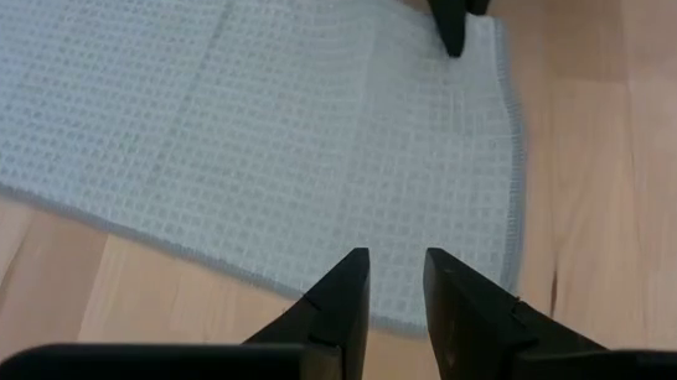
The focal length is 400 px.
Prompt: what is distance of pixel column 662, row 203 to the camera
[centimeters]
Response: 19.6 cm

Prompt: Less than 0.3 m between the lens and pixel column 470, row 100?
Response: Yes

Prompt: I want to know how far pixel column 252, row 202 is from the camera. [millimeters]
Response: 221 mm

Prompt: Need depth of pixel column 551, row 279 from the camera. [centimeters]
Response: 19.0 cm

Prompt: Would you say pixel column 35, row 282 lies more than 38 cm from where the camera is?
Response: No

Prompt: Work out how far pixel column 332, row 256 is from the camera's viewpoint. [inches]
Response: 8.0 in

